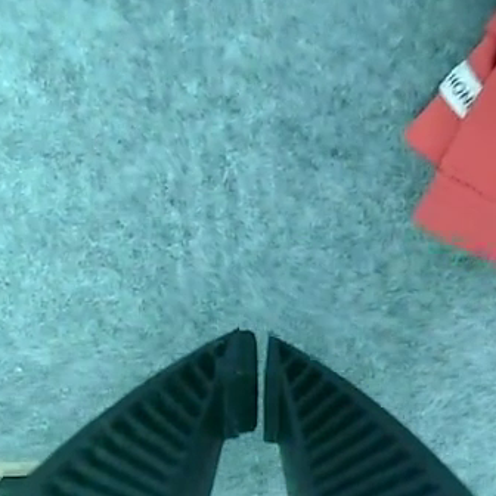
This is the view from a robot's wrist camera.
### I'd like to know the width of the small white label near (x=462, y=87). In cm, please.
1.1 centimeters

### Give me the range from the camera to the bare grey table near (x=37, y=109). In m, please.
0.214 meters

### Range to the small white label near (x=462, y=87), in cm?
19.6 centimeters

